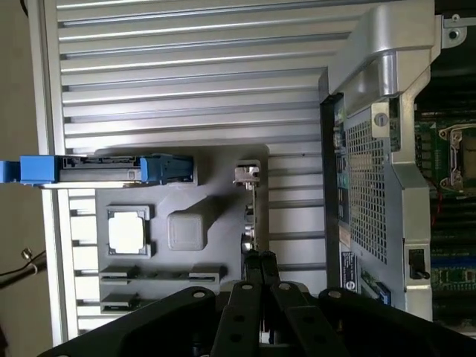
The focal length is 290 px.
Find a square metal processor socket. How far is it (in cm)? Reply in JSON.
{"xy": [128, 221], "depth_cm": 34.8}
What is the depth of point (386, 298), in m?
0.211
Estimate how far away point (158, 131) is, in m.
0.364
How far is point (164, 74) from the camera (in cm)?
36.1
